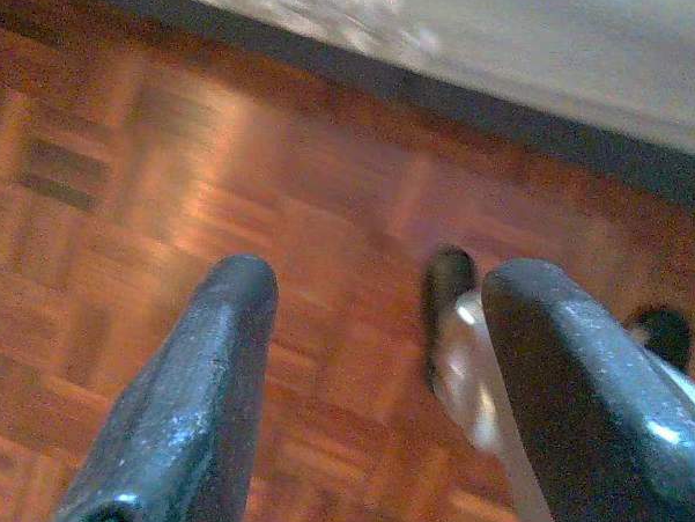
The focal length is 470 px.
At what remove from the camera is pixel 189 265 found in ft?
2.198

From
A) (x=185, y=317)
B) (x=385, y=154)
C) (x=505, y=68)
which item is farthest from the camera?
(x=385, y=154)

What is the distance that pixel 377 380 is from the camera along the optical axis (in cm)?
67.6

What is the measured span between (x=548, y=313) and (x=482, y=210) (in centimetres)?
60.5

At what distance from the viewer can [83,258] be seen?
2.222 feet

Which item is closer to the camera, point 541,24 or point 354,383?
point 541,24

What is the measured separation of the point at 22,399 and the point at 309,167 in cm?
56.4

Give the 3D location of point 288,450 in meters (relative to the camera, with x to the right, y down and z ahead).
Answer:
(-0.087, 0.281, 0.688)

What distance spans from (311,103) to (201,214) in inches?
8.72

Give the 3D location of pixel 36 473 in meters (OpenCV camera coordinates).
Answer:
(-0.486, 0.333, 0.722)

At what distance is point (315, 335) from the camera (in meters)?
0.674

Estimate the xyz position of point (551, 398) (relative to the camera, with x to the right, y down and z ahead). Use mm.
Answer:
(33, 22, 75)

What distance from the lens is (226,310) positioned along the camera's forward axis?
0.240 feet

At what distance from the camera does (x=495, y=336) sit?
0.102 m

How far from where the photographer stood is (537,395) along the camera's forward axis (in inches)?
3.17

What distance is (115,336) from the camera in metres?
0.687

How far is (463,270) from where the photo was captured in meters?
0.634

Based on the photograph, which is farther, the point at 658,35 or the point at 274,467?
the point at 274,467

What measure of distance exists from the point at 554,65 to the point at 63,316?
0.713 metres

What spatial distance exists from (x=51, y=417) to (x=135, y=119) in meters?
0.470

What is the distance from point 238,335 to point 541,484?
0.057 m

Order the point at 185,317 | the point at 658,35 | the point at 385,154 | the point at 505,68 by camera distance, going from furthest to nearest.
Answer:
the point at 385,154 > the point at 505,68 > the point at 658,35 > the point at 185,317

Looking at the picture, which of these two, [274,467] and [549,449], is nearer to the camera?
[549,449]
